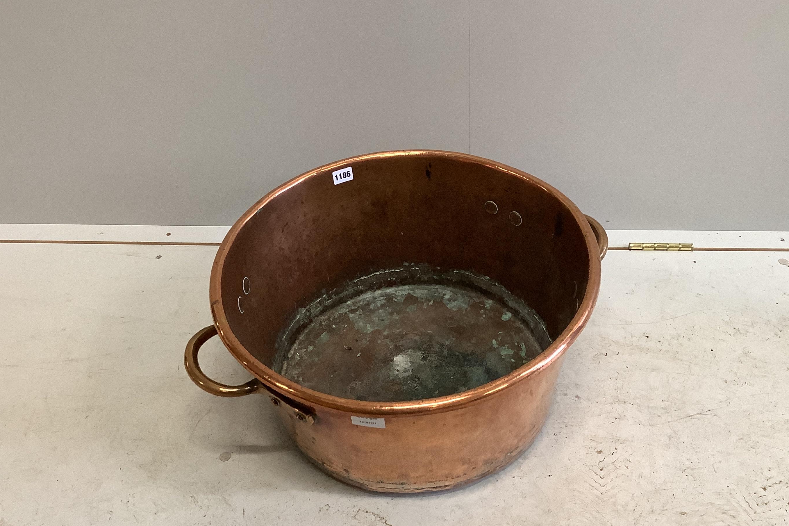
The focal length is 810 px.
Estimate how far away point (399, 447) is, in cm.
67.2
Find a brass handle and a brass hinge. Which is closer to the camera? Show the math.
Brass handle: at (204, 378), depth: about 69.8 cm
Brass hinge: at (662, 247), depth: about 96.9 cm
Comparison: 69.8 < 96.9
Closer to the camera: brass handle
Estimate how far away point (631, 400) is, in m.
0.81
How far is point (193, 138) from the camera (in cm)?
94.5
